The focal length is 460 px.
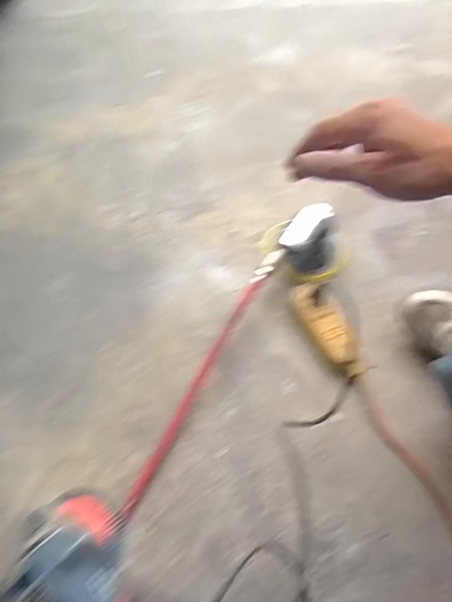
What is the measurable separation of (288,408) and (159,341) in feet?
0.736

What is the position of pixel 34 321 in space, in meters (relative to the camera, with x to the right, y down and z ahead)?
(-0.297, 0.032, 0.721)

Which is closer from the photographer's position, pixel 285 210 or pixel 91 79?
pixel 285 210

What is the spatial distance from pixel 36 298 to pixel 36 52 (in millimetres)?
685

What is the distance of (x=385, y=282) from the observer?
0.822 m

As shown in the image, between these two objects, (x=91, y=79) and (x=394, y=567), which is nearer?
(x=394, y=567)

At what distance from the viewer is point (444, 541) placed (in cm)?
60.5

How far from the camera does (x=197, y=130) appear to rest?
98.6cm

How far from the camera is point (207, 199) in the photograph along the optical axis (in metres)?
0.909

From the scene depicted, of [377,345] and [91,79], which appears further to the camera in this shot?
[91,79]

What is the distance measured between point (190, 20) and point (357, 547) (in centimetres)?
121.3

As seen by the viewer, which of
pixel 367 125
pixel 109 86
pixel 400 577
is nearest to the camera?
pixel 367 125

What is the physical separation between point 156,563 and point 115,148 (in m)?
0.765

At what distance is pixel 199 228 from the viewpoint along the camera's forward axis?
2.814 feet

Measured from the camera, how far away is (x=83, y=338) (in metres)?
0.722

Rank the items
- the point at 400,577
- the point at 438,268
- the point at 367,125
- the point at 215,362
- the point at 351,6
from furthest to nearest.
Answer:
1. the point at 351,6
2. the point at 438,268
3. the point at 215,362
4. the point at 400,577
5. the point at 367,125

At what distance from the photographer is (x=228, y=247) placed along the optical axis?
848mm

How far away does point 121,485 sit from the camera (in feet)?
1.999

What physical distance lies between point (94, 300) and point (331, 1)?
3.369 ft

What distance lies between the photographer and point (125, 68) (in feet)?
3.449

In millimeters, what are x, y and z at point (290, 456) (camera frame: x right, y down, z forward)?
(90, 219, 654)

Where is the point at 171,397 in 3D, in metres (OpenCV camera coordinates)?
(-0.080, 0.142, 0.687)

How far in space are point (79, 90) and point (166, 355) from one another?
66.2cm
